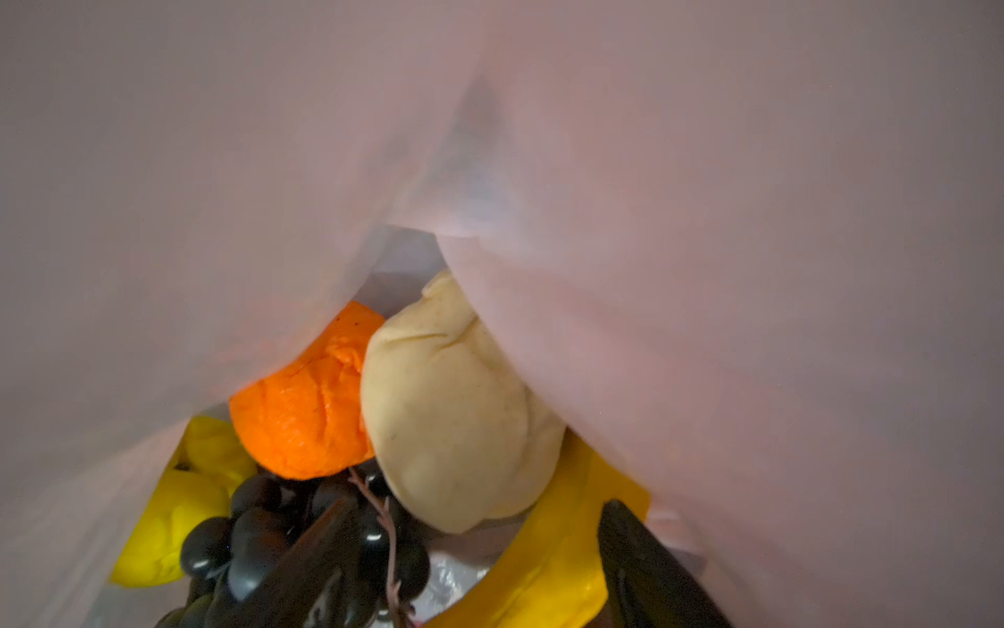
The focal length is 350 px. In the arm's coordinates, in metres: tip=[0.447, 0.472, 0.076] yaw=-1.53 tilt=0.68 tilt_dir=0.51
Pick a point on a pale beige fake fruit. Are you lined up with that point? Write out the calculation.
Pale beige fake fruit: at (465, 435)
Going straight down, the gripper lands at: (487, 502)
Error right in the picture ≈ -0.005 m
Error up in the picture ≈ 0.018 m
Picture right, in the arm's axes = (cos(yaw), sin(yaw)) = (cos(-1.53), sin(-1.53)) = (0.041, -0.999)
Picture up, in the arm's axes = (-sin(yaw), cos(yaw)) = (0.999, 0.041)
Move = error right × picture right + error up × picture up = -0.005 × (0.041, -0.999) + 0.018 × (0.999, 0.041) = (0.018, 0.006) m
Goal = tip + move = (0.447, 0.472) + (0.018, 0.006) = (0.465, 0.478) m
Length of the move = √(0.018² + 0.006²) = 0.019 m
Lined up (within 0.02 m)? 0.019 < 0.02, so yes
